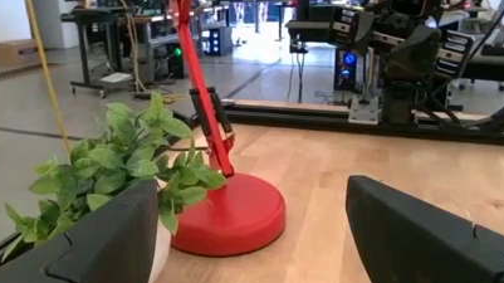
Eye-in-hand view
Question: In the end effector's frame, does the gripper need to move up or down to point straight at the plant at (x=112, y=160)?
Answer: It's down.

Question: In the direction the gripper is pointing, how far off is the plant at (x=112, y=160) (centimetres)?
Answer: Still 16.8 cm.

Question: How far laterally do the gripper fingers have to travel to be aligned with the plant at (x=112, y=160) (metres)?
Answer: Should be 0.082 m to the left.

